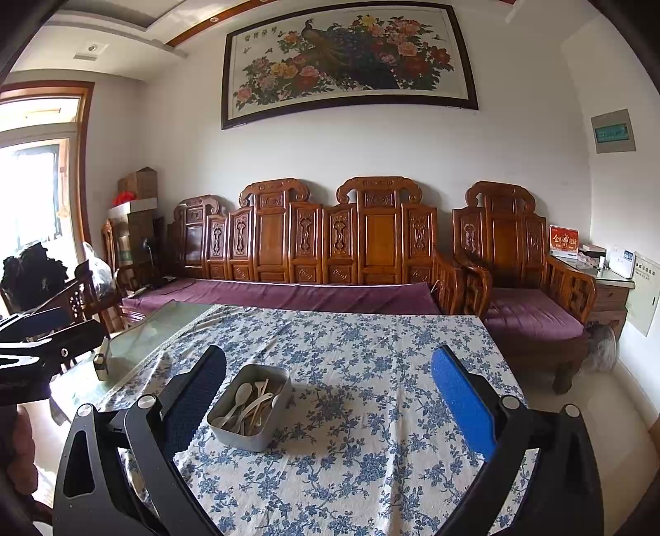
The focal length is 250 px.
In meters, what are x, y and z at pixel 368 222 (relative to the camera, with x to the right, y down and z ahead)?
(0.238, -0.334, 1.482)

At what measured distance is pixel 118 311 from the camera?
1.45 meters

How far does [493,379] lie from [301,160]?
1.57 m

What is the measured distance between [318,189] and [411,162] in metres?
0.62

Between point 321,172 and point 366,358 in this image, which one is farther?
point 321,172

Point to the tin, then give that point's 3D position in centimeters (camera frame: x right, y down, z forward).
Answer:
[250, 406], at (-16.1, 26.6, 46.1)

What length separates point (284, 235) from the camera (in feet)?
5.29

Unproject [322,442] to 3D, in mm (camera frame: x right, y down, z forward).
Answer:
(-10, 305, 402)

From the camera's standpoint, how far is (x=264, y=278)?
5.475ft

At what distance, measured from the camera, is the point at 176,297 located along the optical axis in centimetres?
141.9

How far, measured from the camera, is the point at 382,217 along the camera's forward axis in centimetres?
145.8

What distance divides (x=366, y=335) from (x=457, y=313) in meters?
0.42

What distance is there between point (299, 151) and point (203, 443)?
1622mm

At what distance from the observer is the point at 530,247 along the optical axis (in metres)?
1.22

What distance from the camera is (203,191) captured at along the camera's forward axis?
1753 millimetres

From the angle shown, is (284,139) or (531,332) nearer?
(531,332)

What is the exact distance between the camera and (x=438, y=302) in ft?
3.98

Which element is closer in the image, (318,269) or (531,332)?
(531,332)
